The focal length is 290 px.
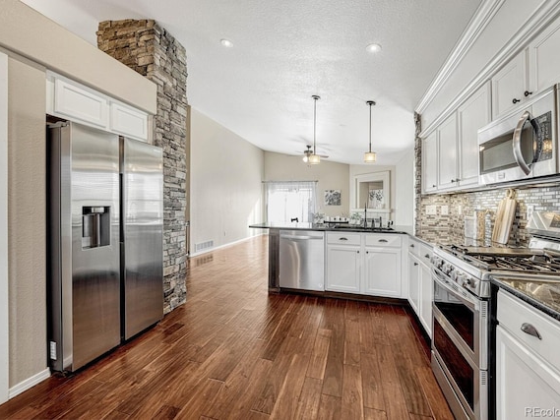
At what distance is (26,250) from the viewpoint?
6.29ft

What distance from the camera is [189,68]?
4.17m

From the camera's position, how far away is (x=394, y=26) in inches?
99.9

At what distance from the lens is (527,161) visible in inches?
62.6

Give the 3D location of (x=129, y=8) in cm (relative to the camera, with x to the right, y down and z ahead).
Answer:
(-153, -204, 292)

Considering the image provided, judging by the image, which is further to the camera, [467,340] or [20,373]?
[20,373]

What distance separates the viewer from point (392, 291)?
3555mm

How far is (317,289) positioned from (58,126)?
10.6ft

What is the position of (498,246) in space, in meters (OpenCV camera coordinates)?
(1.60, 0.27, 2.18)

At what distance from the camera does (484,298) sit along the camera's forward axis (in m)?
1.39

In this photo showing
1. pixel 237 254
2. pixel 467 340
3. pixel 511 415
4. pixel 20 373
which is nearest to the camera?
pixel 511 415

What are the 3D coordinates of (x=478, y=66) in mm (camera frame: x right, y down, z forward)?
(1567, -1134, 2354)

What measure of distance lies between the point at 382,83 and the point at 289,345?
3159mm

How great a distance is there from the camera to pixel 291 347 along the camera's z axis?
253 cm

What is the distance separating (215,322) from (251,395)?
4.18ft

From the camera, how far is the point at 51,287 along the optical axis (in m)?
2.07

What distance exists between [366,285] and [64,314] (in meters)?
3.07

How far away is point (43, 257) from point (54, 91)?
48.4 inches

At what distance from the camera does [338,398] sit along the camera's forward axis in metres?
1.87

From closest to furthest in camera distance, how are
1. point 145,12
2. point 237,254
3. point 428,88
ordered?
point 145,12
point 428,88
point 237,254

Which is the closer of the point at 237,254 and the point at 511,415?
the point at 511,415

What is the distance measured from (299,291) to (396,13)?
3222 millimetres

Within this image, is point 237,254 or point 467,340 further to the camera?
point 237,254
